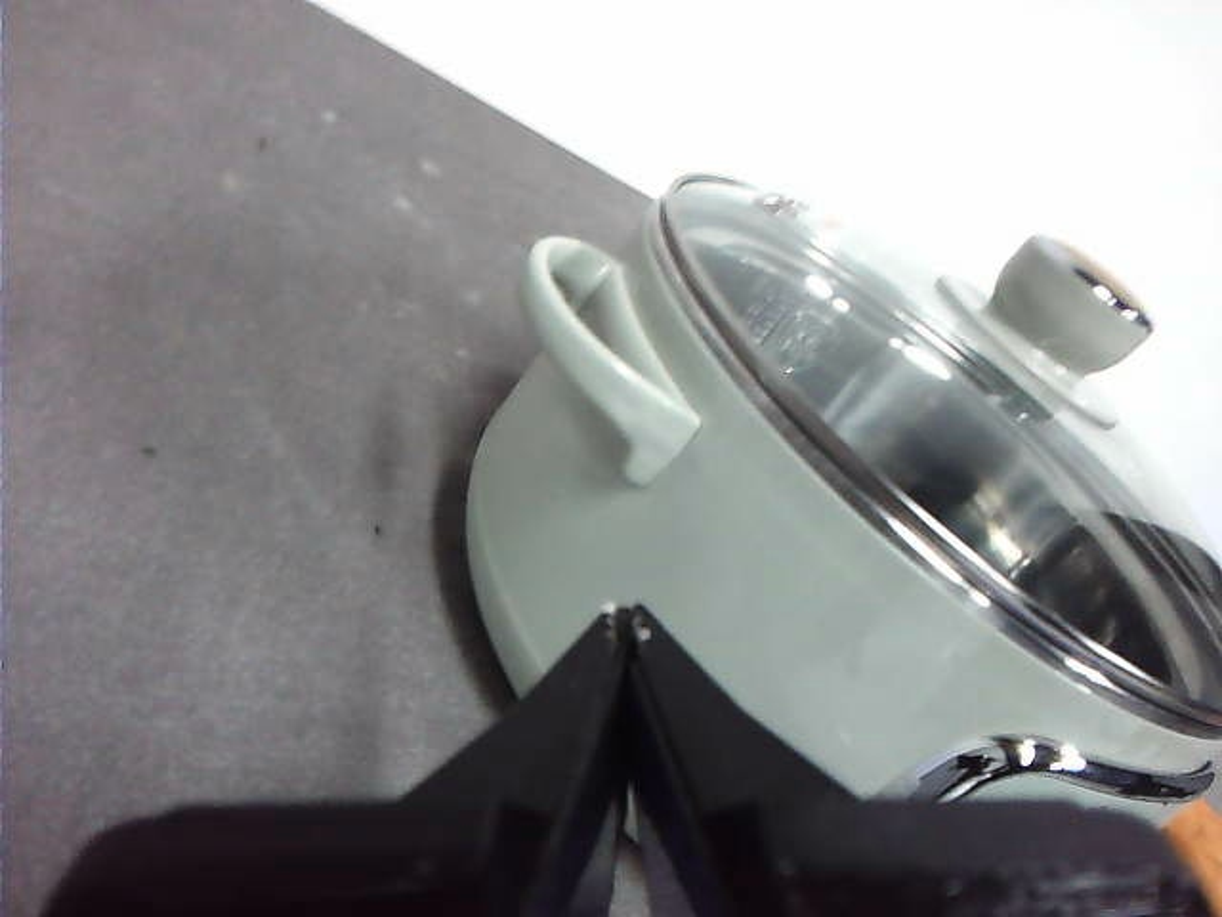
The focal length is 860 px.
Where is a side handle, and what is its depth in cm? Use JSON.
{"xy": [634, 392], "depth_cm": 19.8}
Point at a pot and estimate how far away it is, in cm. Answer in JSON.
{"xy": [854, 467], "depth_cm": 18.9}
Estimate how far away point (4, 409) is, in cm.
24.7
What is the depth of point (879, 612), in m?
0.188
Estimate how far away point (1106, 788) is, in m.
0.193
